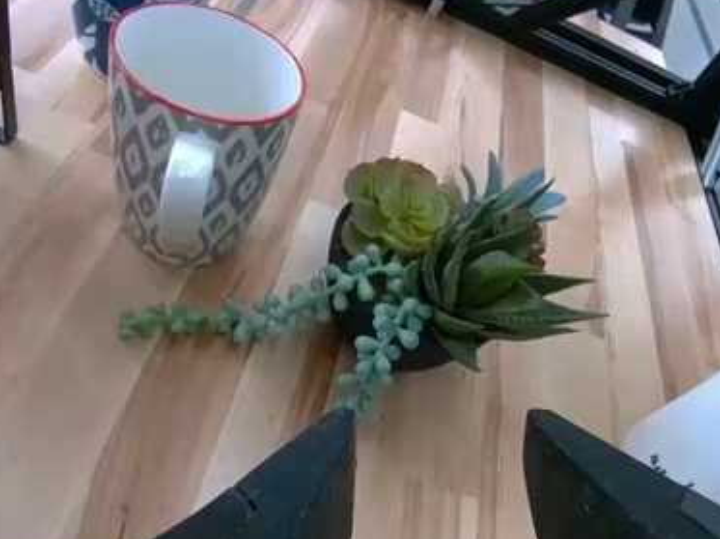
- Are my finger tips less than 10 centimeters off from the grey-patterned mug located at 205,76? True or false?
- false
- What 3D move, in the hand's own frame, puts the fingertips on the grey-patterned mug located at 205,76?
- left by 10.3 centimeters / up by 6.8 centimeters / forward by 23.5 centimeters
